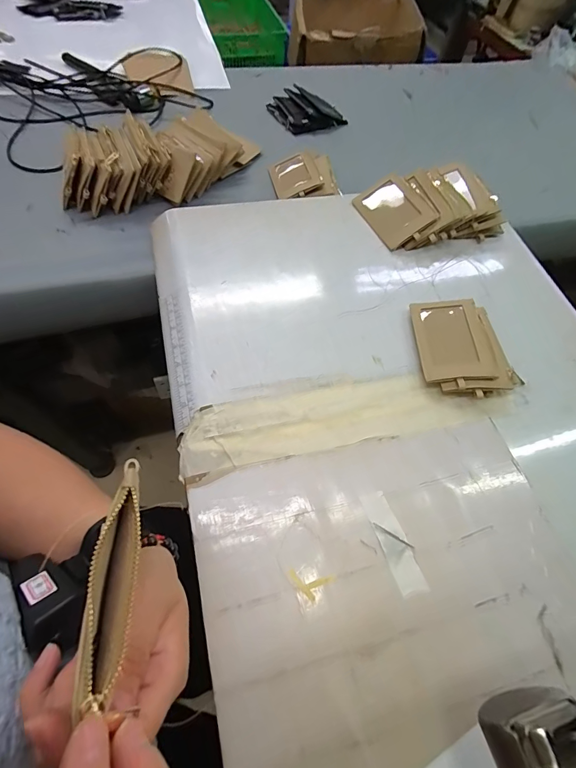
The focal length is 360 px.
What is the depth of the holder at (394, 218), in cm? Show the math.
Edges: (361, 193), (403, 246)
True size ≈ 9.5 cm
Size in pixels = √((403 - 361)² + (246 - 193)²) = 68 px
Depth = focal length · true size / size in pixels = 360 · 9.5 / 68 = 50.3 cm
